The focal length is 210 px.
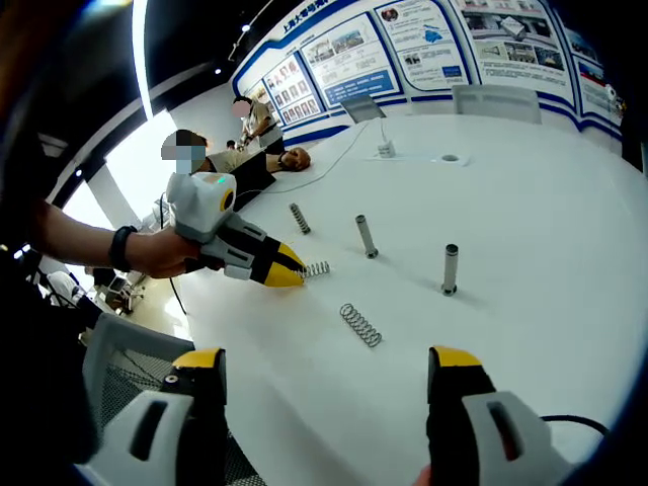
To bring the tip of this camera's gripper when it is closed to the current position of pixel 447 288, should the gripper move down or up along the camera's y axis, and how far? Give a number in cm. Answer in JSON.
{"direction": "up", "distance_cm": 2.6}

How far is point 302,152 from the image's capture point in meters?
0.652

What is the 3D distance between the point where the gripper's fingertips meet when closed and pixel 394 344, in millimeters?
76

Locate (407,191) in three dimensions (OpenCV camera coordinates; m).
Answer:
(0.139, -0.104, 0.346)

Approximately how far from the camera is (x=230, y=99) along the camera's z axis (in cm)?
348.5

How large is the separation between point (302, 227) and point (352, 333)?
21.3 cm

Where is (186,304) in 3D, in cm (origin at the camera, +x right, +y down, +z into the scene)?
(-28.7, 10.8, 35.4)

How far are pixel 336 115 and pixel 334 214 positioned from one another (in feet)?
8.972

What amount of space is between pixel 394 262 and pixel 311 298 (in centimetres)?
10.8

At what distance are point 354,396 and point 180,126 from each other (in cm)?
487.8

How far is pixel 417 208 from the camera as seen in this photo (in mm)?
303

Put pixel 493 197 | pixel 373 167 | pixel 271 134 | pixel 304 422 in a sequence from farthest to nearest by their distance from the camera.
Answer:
1. pixel 271 134
2. pixel 373 167
3. pixel 493 197
4. pixel 304 422

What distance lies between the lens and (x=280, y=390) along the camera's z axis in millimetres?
173

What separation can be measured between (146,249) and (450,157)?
0.577 metres

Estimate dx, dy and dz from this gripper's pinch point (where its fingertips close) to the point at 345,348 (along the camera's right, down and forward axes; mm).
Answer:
(12, 31, 62)

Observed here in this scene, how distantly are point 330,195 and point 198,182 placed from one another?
29.9cm

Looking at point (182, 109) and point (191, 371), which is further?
point (182, 109)

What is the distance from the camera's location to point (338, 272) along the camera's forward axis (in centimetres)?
26.6

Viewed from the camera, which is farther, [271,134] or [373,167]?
[271,134]

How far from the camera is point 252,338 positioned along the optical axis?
0.774 ft

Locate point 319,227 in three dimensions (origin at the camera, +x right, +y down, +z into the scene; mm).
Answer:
(-15, -41, 364)

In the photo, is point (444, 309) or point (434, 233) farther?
point (434, 233)

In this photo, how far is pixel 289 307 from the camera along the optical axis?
9.99 inches

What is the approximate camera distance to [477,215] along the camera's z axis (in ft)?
0.793

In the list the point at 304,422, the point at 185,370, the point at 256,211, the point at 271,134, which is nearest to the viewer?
the point at 185,370

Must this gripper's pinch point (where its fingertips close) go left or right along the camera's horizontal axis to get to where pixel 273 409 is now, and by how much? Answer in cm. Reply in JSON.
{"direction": "left", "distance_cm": 5.6}

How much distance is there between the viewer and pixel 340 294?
240 mm
